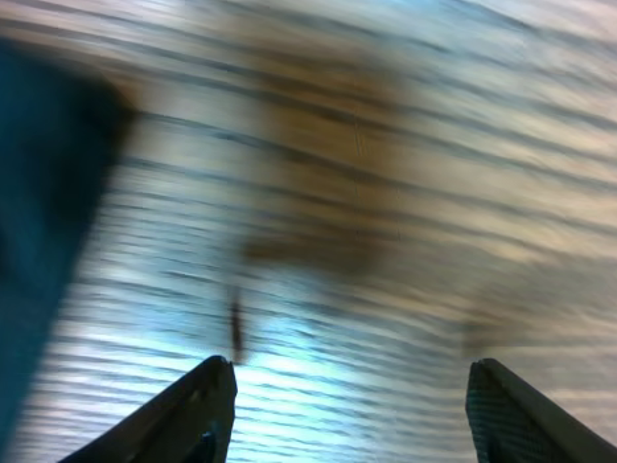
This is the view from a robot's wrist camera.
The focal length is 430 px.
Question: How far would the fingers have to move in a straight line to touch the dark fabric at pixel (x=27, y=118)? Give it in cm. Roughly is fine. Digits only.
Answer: 9

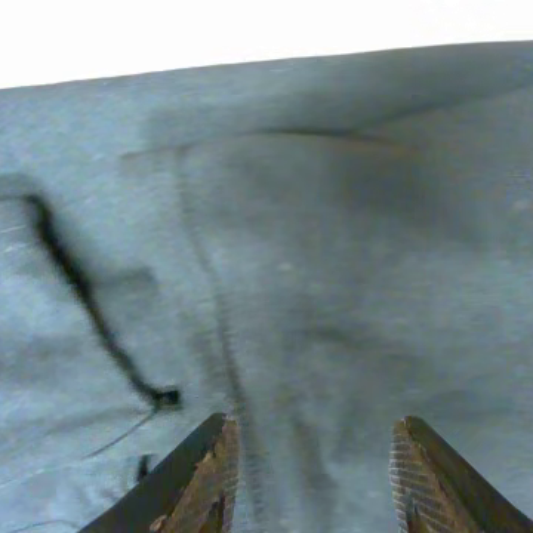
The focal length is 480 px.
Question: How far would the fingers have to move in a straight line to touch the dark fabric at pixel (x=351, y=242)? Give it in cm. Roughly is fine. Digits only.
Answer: 9

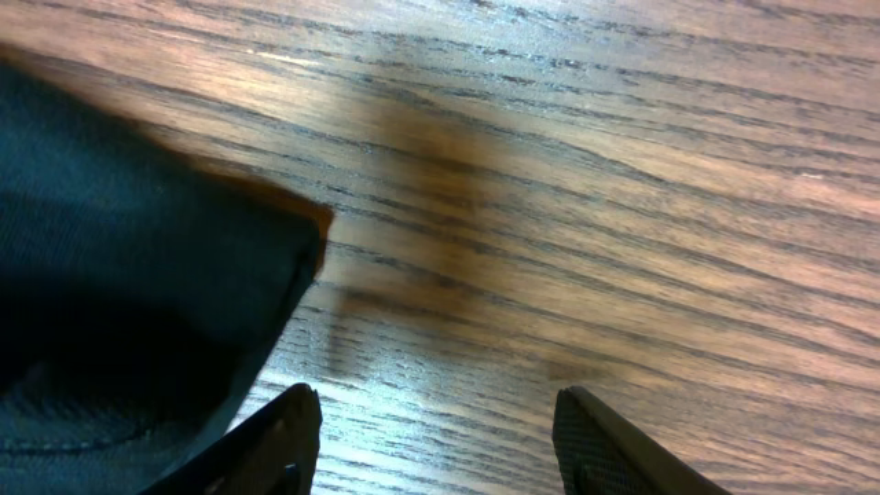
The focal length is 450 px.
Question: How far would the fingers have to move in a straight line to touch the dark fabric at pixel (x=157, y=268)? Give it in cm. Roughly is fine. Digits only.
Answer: 7

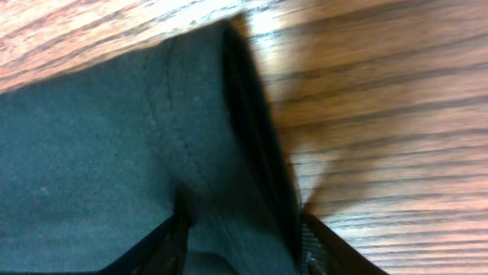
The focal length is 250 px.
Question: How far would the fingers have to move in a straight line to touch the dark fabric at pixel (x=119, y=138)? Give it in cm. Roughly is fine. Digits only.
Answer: 6

